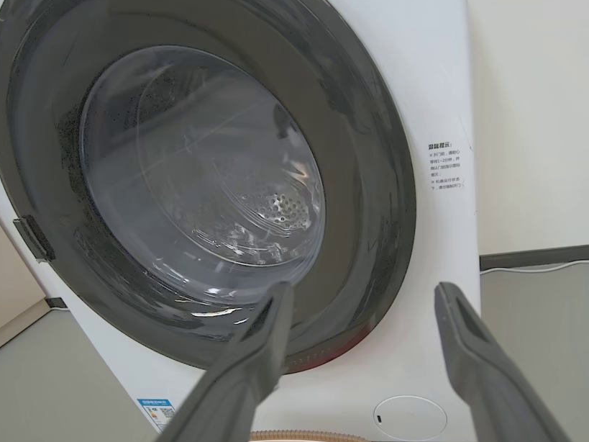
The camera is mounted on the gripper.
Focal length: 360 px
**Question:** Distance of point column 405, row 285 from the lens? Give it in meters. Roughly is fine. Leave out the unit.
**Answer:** 0.40

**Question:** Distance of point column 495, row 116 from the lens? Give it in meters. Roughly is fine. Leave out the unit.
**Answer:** 0.67

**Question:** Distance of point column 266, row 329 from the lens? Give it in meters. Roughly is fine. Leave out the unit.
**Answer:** 0.08

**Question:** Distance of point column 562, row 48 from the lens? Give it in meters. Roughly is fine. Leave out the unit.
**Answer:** 0.58

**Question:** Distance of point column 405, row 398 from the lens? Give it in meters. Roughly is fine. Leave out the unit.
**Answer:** 0.47

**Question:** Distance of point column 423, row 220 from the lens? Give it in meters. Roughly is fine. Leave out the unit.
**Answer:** 0.36

